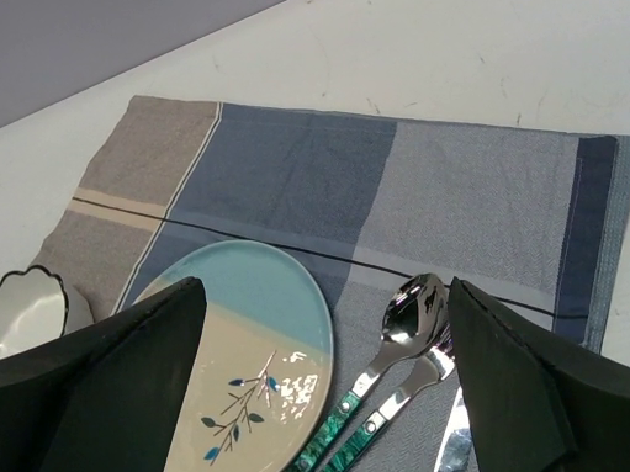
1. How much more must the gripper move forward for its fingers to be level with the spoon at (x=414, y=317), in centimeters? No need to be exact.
Approx. 8 cm.
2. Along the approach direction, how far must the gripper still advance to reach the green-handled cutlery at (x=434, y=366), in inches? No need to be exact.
Looks like 2 in.
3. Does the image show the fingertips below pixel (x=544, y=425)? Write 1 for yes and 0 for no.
0.
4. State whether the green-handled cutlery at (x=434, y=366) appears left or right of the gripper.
Right, I think.
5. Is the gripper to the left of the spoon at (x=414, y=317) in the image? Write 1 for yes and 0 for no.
1
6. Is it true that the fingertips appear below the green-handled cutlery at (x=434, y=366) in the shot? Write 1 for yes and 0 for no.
0.
